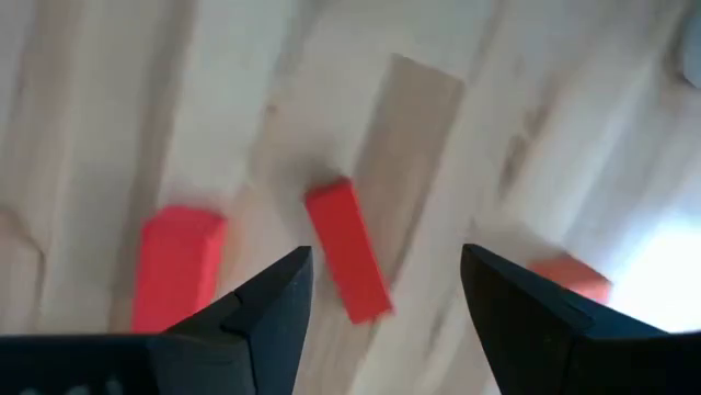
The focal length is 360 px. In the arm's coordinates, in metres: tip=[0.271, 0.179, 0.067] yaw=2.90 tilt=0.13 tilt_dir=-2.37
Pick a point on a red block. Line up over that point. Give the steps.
Red block: at (332, 201)
Going straight down, the gripper lands at: (365, 197)
Error right in the image: about -0.017 m
Error up in the image: about 0.001 m
Image right, in the arm's axes = (cos(yaw), sin(yaw)) = (cos(2.90), sin(2.90)) = (-0.971, 0.239)
Image up, in the arm's axes = (-sin(yaw), cos(yaw)) = (-0.239, -0.971)
Move = error right * image right + error up * image up = -0.017 * (-0.971, 0.239) + 0.001 * (-0.239, -0.971) = (0.016, -0.005) m
Target = tip + move = (0.271, 0.179) + (0.016, -0.005) = (0.287, 0.174) m
Length of the move = sqrt(0.016^2 + (-0.005)^2) = 0.017 m
Lined up already (within 0.02 m)? 0.017 < 0.02, so yes
